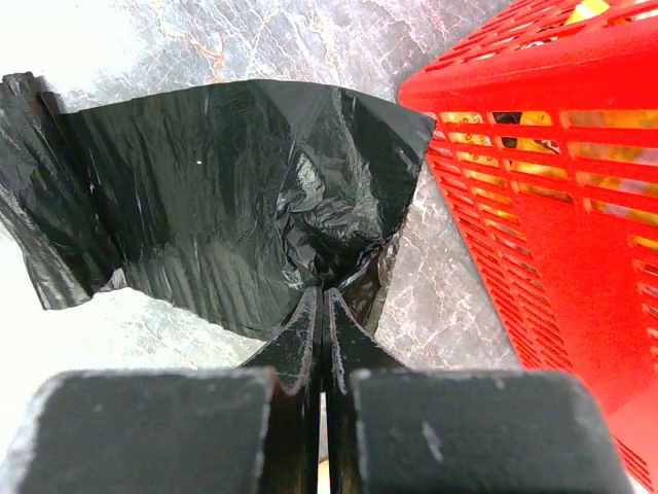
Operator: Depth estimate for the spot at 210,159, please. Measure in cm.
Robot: 21.2cm
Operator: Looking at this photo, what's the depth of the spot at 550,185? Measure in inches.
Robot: 8.0in
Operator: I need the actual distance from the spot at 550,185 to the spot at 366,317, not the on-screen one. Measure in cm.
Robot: 12.2cm
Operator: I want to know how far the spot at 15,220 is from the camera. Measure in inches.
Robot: 8.8in
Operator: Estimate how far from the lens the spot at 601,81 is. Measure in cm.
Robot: 14.1cm
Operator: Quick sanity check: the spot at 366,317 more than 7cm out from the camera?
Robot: yes
